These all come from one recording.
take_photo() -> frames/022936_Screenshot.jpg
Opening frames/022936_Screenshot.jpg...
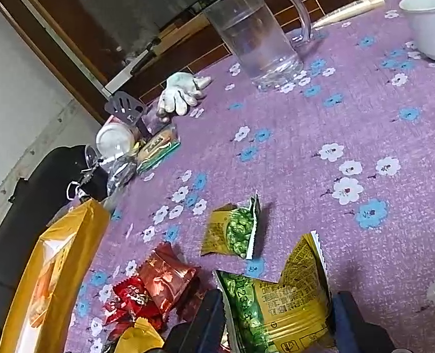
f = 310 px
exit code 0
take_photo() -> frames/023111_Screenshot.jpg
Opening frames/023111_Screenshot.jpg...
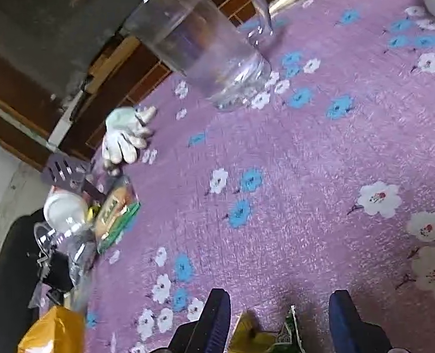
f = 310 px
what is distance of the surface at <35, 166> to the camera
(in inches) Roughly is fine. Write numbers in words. Sixty-one inches
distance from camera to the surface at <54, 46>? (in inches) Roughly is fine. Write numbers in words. Fifty inches
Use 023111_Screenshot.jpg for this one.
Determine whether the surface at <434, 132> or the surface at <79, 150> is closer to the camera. The surface at <434, 132>
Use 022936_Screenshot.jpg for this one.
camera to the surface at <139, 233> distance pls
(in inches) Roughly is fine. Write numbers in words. Fourteen inches
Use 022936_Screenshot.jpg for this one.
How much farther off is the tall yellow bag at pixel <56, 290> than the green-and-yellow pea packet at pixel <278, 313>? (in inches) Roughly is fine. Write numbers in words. Nine inches
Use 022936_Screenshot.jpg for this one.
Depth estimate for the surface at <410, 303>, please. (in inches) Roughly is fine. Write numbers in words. Five inches
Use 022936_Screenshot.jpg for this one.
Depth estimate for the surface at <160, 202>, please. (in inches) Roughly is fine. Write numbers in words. Fifteen inches
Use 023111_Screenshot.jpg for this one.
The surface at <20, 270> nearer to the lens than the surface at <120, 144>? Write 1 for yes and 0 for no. 0
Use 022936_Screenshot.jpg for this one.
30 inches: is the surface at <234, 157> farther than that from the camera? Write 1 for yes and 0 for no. 0
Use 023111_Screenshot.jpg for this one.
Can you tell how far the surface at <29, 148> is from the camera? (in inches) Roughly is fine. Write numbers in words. Sixty inches
